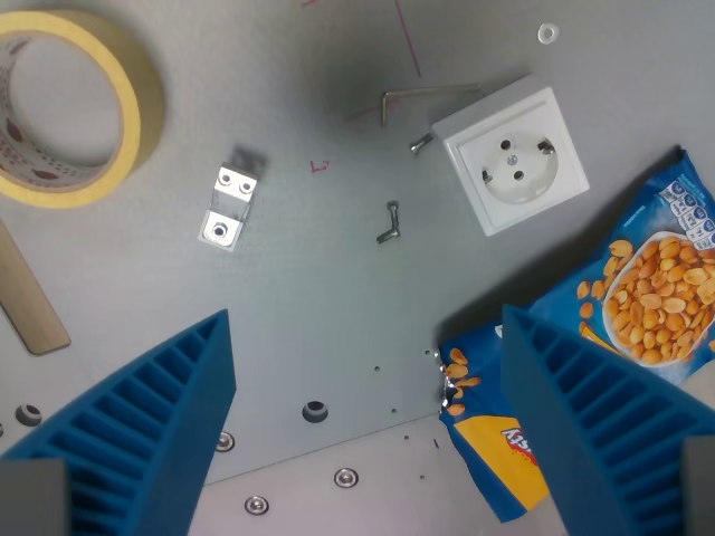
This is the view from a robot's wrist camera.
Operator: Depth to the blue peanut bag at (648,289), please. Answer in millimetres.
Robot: 411 mm
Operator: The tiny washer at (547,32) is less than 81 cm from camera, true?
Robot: Yes
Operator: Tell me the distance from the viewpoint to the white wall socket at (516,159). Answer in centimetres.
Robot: 37.9 cm
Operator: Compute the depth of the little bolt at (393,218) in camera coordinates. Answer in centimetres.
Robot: 42.7 cm
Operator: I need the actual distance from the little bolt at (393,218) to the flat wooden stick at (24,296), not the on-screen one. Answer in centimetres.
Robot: 24.7 cm
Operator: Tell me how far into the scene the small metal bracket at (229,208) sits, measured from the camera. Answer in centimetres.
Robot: 40.3 cm
